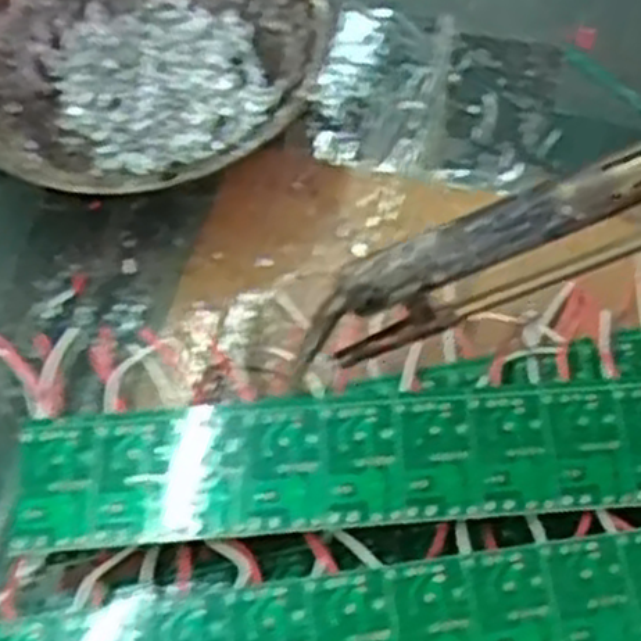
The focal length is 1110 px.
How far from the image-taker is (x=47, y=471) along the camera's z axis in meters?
0.304

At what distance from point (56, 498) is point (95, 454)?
15mm

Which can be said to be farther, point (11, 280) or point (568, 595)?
point (11, 280)

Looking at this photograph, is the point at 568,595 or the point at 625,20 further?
the point at 625,20

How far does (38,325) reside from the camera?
0.369m

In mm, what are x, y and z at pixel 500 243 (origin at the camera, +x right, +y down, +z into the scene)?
(39, -17, 241)

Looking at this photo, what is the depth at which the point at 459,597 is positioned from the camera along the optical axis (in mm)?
278

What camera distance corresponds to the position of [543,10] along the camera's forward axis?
1.381 ft

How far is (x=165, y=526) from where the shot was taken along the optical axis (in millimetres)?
293

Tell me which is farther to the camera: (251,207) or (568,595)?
(251,207)

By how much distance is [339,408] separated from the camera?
30.7cm

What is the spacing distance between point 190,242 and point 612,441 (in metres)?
0.160

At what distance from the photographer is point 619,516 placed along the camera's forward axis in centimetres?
28.9

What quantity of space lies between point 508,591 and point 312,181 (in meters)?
0.166

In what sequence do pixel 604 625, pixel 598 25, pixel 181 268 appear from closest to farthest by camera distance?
pixel 604 625, pixel 181 268, pixel 598 25

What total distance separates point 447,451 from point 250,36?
190 millimetres

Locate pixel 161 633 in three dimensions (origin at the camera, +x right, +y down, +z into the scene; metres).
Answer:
(-0.039, 0.078, 0.277)

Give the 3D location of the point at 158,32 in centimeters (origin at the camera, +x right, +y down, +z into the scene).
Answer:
(-5.9, -10.6, 41.8)

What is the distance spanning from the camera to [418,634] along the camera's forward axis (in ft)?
0.899

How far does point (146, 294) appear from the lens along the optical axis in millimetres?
373

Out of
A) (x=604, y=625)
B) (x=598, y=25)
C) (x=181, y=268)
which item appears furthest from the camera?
(x=598, y=25)

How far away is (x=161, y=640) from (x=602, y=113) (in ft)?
0.797

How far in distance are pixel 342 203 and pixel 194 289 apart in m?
0.058
